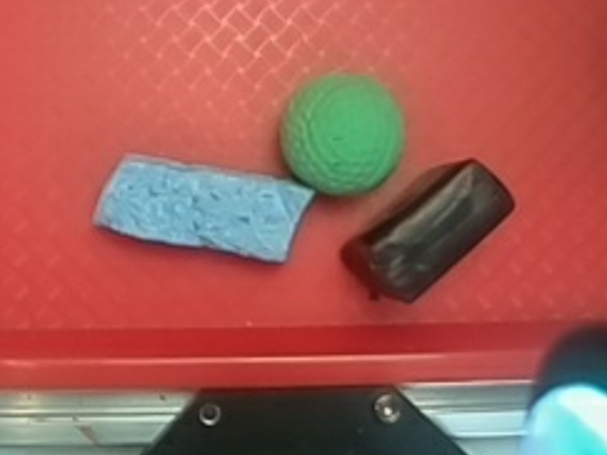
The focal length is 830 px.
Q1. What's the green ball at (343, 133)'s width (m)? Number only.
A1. 0.041

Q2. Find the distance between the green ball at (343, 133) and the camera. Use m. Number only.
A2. 0.268

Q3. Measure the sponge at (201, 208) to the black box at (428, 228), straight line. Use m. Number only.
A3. 0.075

